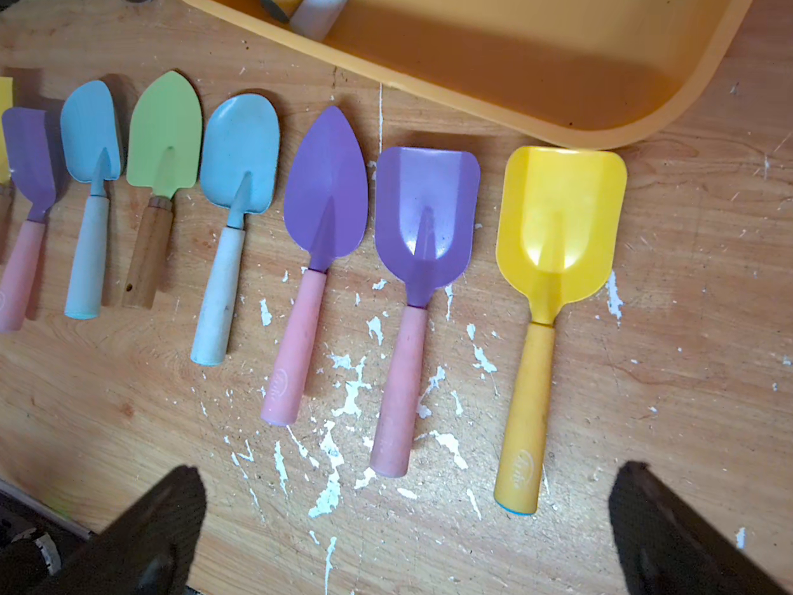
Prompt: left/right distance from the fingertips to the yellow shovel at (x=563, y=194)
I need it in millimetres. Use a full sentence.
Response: For the fingers to line up with the yellow shovel at (x=563, y=194), the hand should shift 91 millimetres to the right.

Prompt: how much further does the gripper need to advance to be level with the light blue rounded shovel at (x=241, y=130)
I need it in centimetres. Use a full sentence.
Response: Measured along the approach axis, the fingertips are short of the light blue rounded shovel at (x=241, y=130) by 28.6 centimetres.

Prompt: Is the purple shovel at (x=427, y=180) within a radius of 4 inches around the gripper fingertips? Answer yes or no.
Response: no

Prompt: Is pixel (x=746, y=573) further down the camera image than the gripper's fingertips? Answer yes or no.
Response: Yes.

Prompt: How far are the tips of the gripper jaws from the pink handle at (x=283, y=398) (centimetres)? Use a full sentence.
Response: Measured from the fingertips, the pink handle at (x=283, y=398) is 22.4 centimetres away.

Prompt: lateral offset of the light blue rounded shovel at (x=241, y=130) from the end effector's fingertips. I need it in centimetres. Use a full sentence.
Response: The left-right offset of the light blue rounded shovel at (x=241, y=130) with respect to the end effector is 13.9 centimetres to the left.

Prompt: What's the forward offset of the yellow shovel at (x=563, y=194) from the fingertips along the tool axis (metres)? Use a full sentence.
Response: Along the gripper's pointing direction, the yellow shovel at (x=563, y=194) lies ahead of the fingertips by 0.181 metres.

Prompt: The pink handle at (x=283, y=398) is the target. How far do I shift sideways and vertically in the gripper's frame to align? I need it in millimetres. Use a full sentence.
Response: The in-plane displacement from the gripper axis to the pink handle at (x=283, y=398) amounts to 88 millimetres to the left and 133 millimetres down.

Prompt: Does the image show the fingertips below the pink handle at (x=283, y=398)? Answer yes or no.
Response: Yes.

